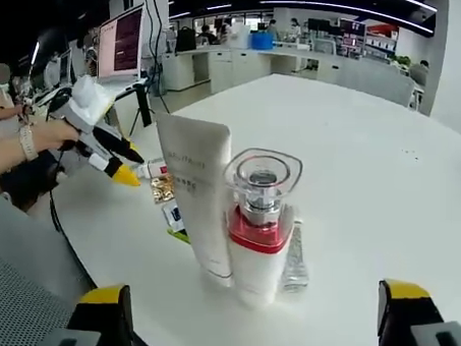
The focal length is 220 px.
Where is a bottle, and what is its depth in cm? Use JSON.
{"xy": [262, 175], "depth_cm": 11.1}
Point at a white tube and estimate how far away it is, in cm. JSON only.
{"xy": [196, 147], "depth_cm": 11.5}
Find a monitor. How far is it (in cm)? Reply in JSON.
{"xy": [119, 40], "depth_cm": 44.2}
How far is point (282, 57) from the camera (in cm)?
274.4
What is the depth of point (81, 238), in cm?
25.6
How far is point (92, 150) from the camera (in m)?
0.258
